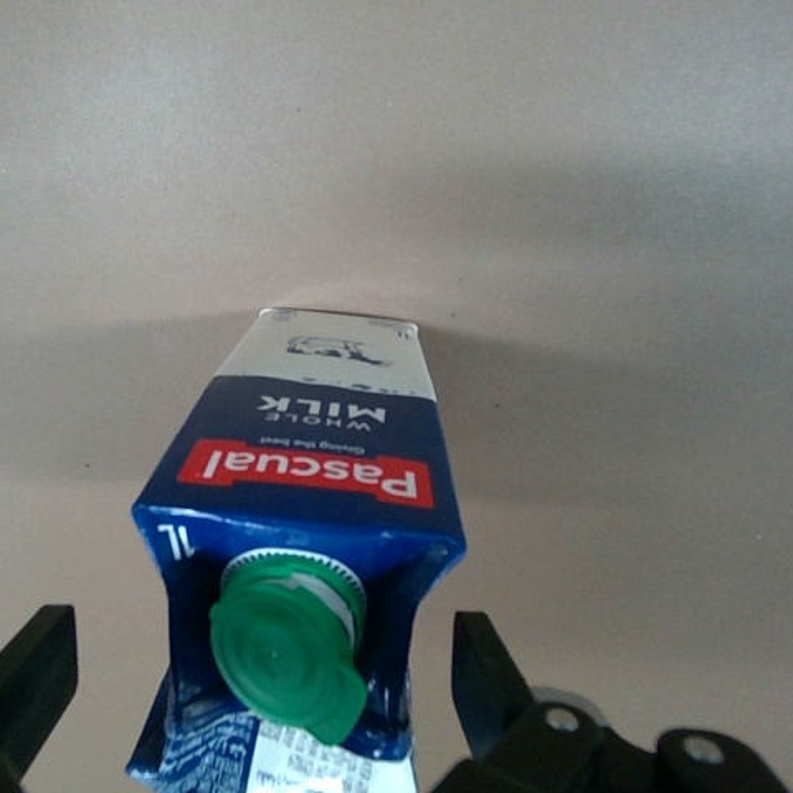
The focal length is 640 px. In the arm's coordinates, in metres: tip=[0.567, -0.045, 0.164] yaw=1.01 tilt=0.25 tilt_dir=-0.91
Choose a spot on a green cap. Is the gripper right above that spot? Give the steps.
Green cap: pixel (281, 653)
Spot straight below the gripper: (265, 645)
Gap right in the image: about 0.009 m
Gap up in the image: about 0.028 m
Image right, in the arm's axes = (cos(yaw), sin(yaw)) = (cos(1.01), sin(1.01)) = (0.532, 0.847)
Image up, in the arm's axes = (-sin(yaw), cos(yaw)) = (-0.847, 0.532)
Move = gap right * image right + gap up * image up = 0.009 * (0.532, 0.847) + 0.028 * (-0.847, 0.532) = (-0.019, 0.023) m
Goal = tip + move = (0.567, -0.045) + (-0.019, 0.023) = (0.548, -0.022) m
Length of the move = sqrt((-0.019)^2 + 0.023^2) = 0.030 m
Lined up (within 0.02 m)? 0.030 >= 0.02, so no
